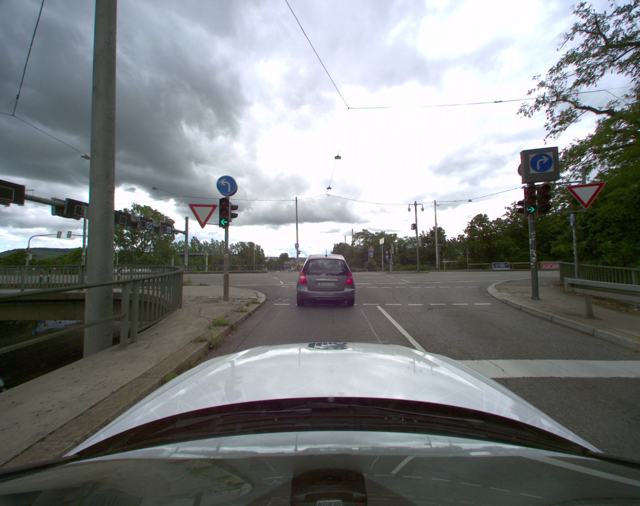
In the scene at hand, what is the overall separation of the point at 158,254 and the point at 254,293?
250ft

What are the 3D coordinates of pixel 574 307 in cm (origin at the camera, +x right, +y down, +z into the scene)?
(631, 140, 606)

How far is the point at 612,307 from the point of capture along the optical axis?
232 inches

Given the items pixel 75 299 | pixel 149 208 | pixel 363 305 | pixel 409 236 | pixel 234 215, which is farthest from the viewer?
pixel 149 208

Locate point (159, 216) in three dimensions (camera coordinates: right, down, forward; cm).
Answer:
(-4729, -1004, 6882)

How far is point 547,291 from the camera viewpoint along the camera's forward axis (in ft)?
28.5

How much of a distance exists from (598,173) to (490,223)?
27.1 metres

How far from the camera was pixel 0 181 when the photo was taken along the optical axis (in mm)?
13907

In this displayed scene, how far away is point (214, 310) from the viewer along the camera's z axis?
6.20 m

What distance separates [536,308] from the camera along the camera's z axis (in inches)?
239

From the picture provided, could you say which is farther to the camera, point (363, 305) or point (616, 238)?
point (616, 238)

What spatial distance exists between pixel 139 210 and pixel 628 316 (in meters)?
87.7

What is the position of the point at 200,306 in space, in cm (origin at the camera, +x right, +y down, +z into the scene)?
(-341, 150, 660)

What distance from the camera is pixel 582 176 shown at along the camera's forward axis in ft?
39.0

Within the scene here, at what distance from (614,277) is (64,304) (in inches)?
747

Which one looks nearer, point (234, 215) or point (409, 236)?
point (234, 215)

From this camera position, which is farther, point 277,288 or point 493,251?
point 493,251

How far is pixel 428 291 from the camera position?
10.1 meters

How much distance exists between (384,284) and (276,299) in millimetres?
6455

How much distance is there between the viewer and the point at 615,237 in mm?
7817

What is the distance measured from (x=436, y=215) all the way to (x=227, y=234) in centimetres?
3906

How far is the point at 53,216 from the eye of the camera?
693 inches

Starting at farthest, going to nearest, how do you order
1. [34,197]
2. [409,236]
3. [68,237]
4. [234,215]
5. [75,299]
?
[409,236] > [68,237] > [34,197] > [75,299] > [234,215]
